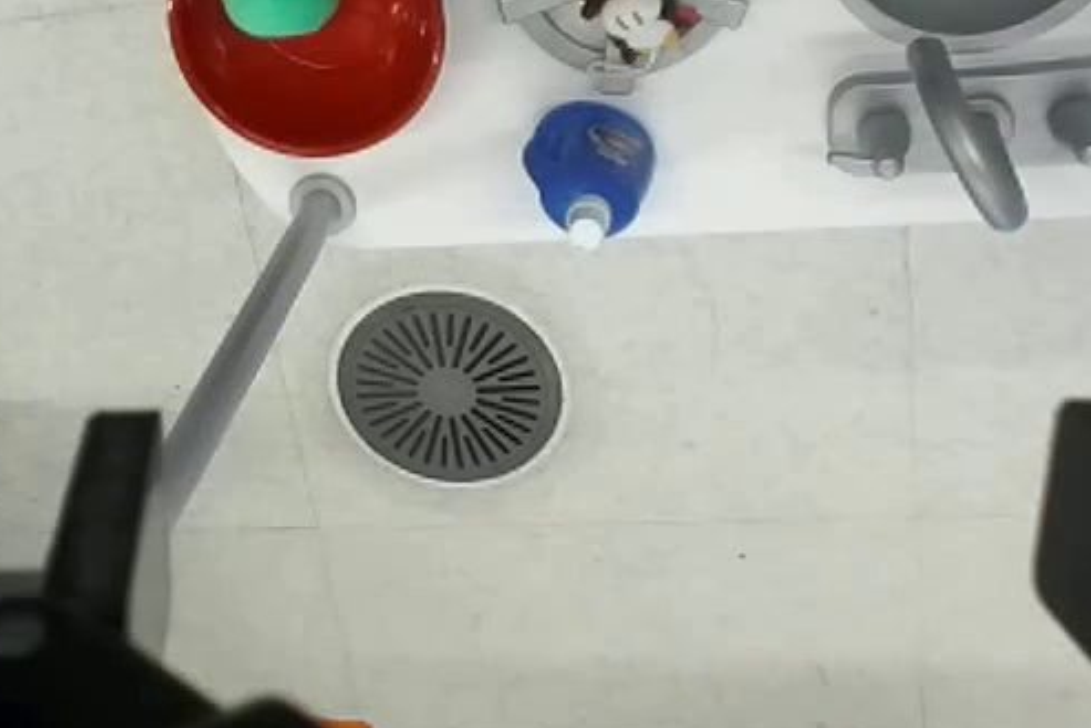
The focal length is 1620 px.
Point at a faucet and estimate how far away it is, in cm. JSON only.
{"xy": [965, 127], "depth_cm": 78.1}
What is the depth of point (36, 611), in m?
0.12
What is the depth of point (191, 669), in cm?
196.9
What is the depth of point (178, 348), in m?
1.71
